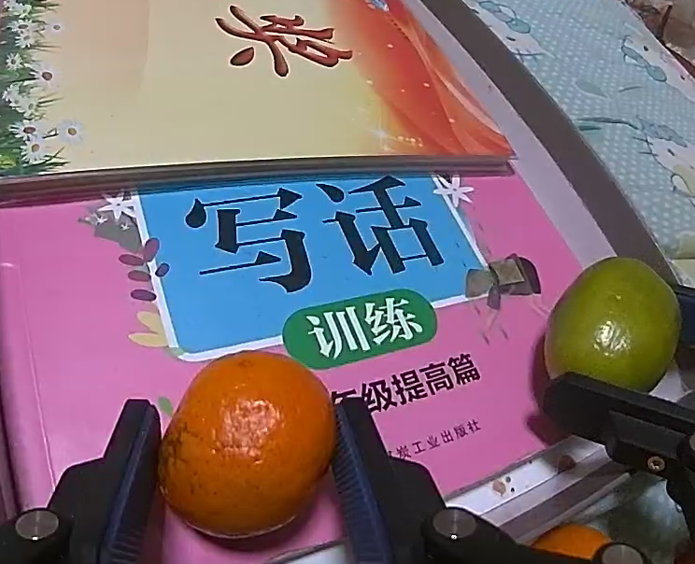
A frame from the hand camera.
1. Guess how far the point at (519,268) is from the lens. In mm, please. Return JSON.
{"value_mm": 210}
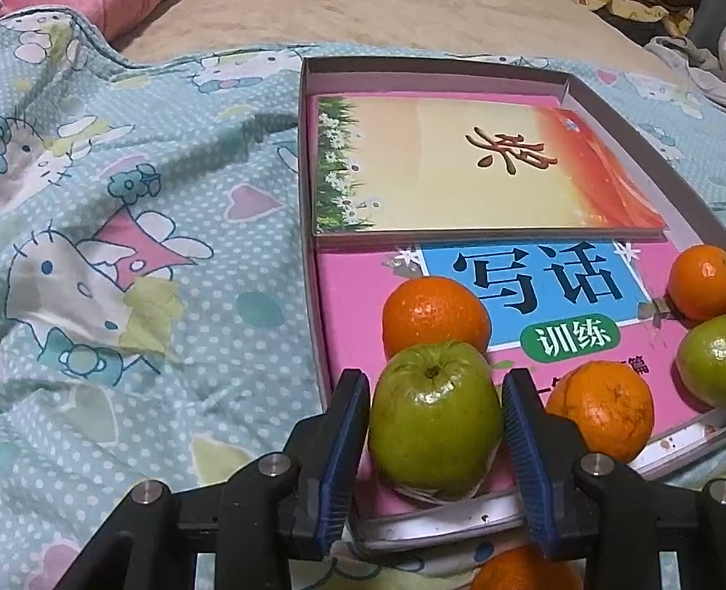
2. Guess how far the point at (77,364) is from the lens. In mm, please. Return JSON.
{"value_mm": 153}
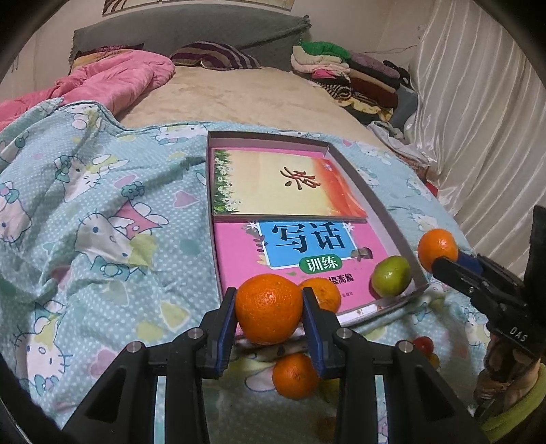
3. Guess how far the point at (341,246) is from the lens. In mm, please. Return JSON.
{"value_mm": 236}
